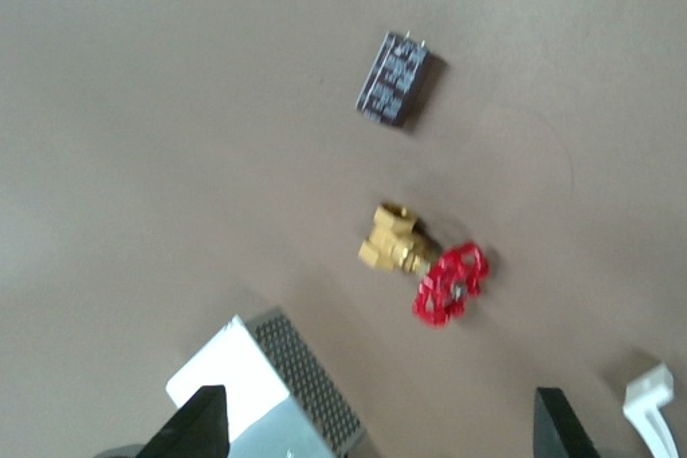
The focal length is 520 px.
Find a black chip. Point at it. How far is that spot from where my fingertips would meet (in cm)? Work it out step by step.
Where the fingertips would meet: pixel (380, 414), depth ≈ 16.4 cm
Black chip: pixel (393, 78), depth ≈ 28.0 cm
Ahead = object depth - fingertip depth = 28.0 - 16.4 = 11.6 cm
Right of the fingertips ≈ 0.0 cm
Down from the fingertips ≈ -13.7 cm
Straight-line distance = √(ahead² + right² + down²) = √(11.6² + 0.0² + (-13.7)²) = 18.0 cm
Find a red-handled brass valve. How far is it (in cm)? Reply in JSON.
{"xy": [430, 267], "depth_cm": 28.5}
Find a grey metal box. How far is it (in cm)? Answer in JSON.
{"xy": [282, 421], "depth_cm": 33.4}
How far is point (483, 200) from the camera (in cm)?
29.7
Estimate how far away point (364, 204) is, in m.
0.329
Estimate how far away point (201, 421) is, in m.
0.132
